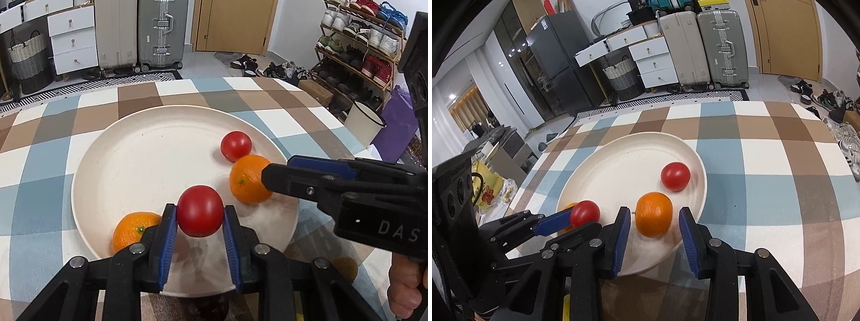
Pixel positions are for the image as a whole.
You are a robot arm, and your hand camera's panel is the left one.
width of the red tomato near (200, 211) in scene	3 centimeters
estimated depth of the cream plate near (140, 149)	25 centimeters
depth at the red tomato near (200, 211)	11 centimeters
